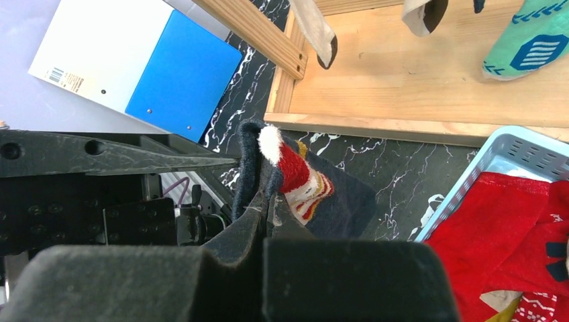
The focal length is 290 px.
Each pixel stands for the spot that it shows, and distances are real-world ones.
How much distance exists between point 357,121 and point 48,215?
0.36m

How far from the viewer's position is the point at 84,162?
0.485 ft

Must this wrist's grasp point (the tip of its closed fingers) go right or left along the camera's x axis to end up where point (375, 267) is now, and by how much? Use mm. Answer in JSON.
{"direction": "right", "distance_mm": 18}

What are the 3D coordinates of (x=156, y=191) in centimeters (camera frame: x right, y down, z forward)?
(-9.4, 2.0, 21.3)

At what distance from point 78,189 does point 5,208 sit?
31 millimetres

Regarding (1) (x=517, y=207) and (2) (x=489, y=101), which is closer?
(1) (x=517, y=207)

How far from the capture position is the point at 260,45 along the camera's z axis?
1.422 ft

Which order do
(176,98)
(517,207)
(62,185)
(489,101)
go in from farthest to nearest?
(176,98), (489,101), (517,207), (62,185)

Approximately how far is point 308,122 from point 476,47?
0.25 meters

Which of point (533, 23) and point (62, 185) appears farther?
point (533, 23)

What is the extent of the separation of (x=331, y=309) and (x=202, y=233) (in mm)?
507

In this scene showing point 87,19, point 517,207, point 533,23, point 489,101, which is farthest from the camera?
point 87,19

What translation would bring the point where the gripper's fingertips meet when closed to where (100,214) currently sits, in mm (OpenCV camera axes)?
(-103, 13, 24)

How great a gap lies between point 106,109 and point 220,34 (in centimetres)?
30.3

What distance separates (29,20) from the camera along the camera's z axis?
0.47 metres

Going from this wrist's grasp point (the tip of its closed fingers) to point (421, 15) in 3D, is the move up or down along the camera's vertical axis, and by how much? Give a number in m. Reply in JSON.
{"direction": "up", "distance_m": 0.171}

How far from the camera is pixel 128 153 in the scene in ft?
0.51

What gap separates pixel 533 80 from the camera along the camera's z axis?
35.7cm

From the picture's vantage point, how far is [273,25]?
447 millimetres

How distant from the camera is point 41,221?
150 millimetres

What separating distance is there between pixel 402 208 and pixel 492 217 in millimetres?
115

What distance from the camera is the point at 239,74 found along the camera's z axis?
64.0 cm

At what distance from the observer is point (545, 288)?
0.28m

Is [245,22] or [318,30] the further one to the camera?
[245,22]

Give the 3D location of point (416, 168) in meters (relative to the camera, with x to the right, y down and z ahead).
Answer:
(0.188, 0.007, 0.415)

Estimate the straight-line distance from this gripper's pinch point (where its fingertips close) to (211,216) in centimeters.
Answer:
43.3

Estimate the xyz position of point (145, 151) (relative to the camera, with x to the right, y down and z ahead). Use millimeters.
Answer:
(-75, -6, 156)
